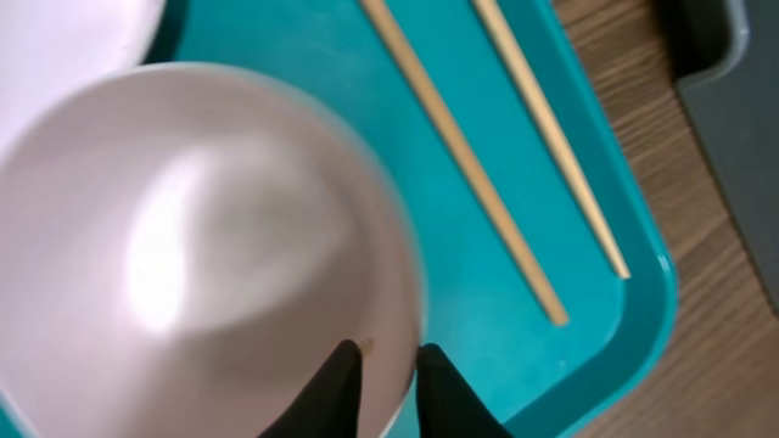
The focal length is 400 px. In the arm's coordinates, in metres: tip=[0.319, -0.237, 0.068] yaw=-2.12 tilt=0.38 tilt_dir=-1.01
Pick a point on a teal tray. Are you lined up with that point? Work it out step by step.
Teal tray: at (548, 372)
Spot straight below the gripper: (358, 281)
Gap right in the image: about 0.092 m
Gap up in the image: about -0.051 m
Image right, in the arm's axes = (cos(yaw), sin(yaw)) = (cos(-2.12), sin(-2.12)) = (-0.522, -0.853)
Image up, in the arm's axes = (-sin(yaw), cos(yaw)) = (0.853, -0.522)
Move = gap right * image right + gap up * image up = 0.092 * (-0.522, -0.853) + (-0.051) * (0.853, -0.522) = (-0.092, -0.052) m
Target = tip + move = (0.319, -0.237) + (-0.092, -0.052) = (0.227, -0.289) m
Distance to move = sqrt((-0.092)^2 + (-0.052)^2) = 0.106 m
Lined up (within 0.02 m)? 0.106 >= 0.02, so no
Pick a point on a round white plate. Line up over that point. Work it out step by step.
Round white plate: at (207, 248)
Spot straight below the gripper: (358, 281)
Gap right in the image: about -0.046 m
Gap up in the image: about 0.023 m
Image right, in the arm's axes = (cos(yaw), sin(yaw)) = (cos(-2.12), sin(-2.12)) = (-0.522, -0.853)
Image up, in the arm's axes = (-sin(yaw), cos(yaw)) = (0.853, -0.522)
Move = gap right * image right + gap up * image up = -0.046 * (-0.522, -0.853) + 0.023 * (0.853, -0.522) = (0.044, 0.027) m
Target = tip + move = (0.319, -0.237) + (0.044, 0.027) = (0.363, -0.210) m
Distance to move = sqrt(0.044^2 + 0.027^2) = 0.052 m
Lined up before moving (within 0.02 m)? 0.052 >= 0.02, so no
